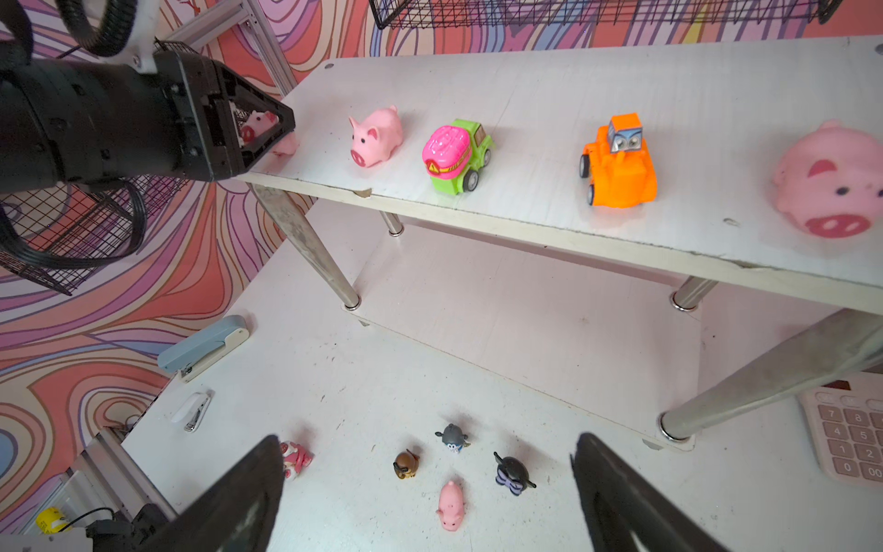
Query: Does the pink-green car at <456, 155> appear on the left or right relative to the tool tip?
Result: right
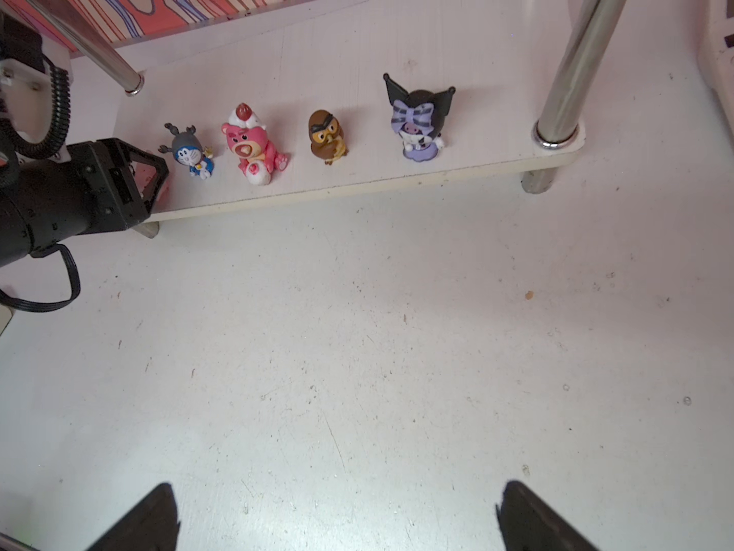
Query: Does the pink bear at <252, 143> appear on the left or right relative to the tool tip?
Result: left
